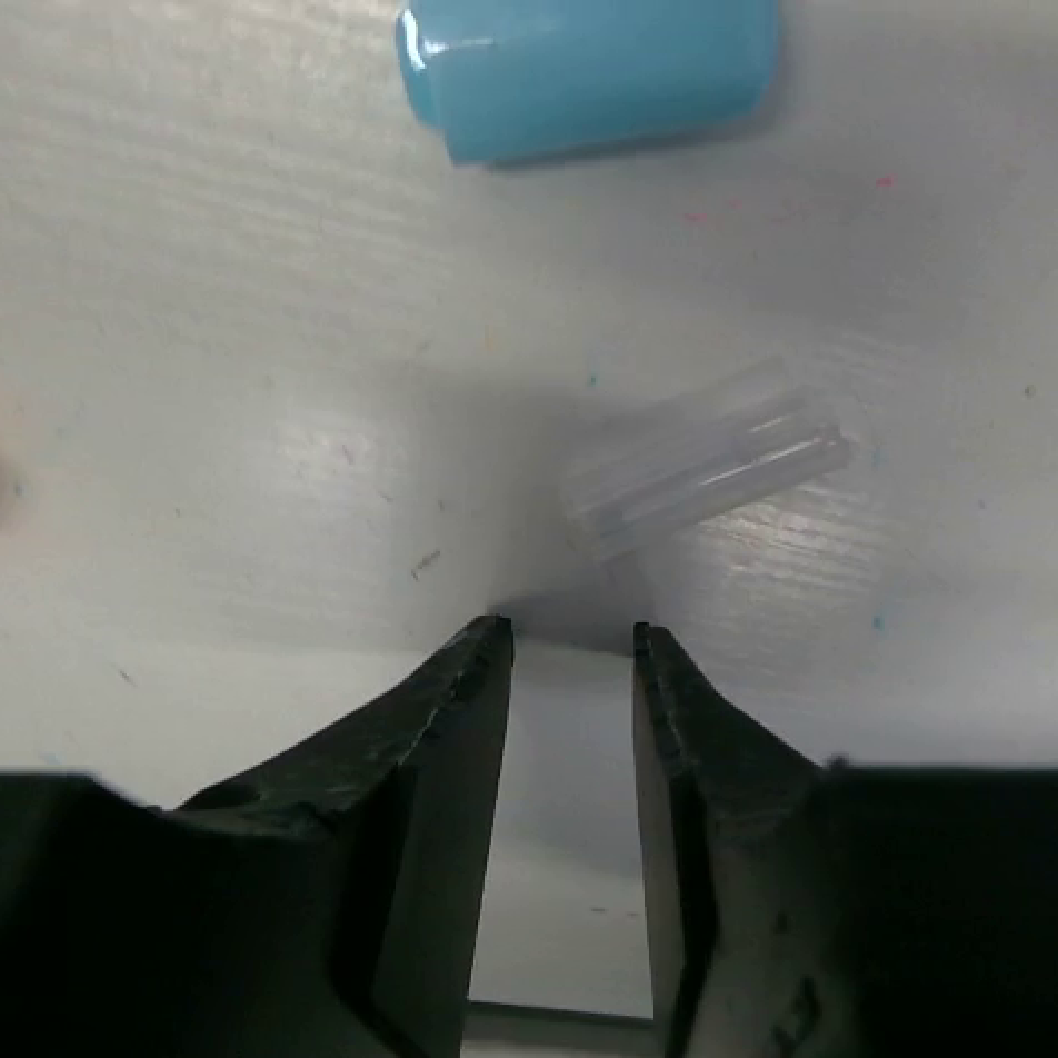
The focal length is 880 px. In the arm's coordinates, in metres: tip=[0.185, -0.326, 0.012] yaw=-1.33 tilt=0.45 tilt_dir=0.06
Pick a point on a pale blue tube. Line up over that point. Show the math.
Pale blue tube: pixel (518, 78)
Going straight down, the gripper lands at: (564, 634)
Offset right in the picture ≈ -0.005 m
Offset up in the picture ≈ 0.084 m
Picture right, in the arm's axes = (cos(yaw), sin(yaw)) = (cos(-1.33), sin(-1.33)) = (0.238, -0.971)
Picture up, in the arm's axes = (-sin(yaw), cos(yaw)) = (0.971, 0.238)
Move = offset right × picture right + offset up × picture up = -0.005 × (0.238, -0.971) + 0.084 × (0.971, 0.238) = (0.080, 0.025) m
Goal = tip + move = (0.185, -0.326) + (0.080, 0.025) = (0.265, -0.301) m
Length of the move = √(0.080² + 0.025²) = 0.084 m
Lined up already (within 0.02 m)? 0.084 ≥ 0.02, so no
